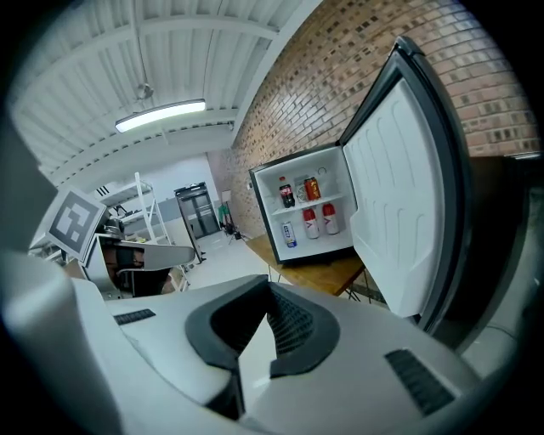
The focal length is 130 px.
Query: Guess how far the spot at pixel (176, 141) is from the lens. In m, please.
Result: About 2.046 metres.
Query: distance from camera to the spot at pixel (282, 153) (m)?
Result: About 1.373 metres.
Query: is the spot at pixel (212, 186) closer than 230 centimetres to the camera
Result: No.
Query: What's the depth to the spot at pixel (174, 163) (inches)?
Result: About 164.8 inches.
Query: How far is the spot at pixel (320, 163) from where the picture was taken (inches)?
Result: About 25.3 inches.
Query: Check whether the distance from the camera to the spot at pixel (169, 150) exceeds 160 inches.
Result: No.
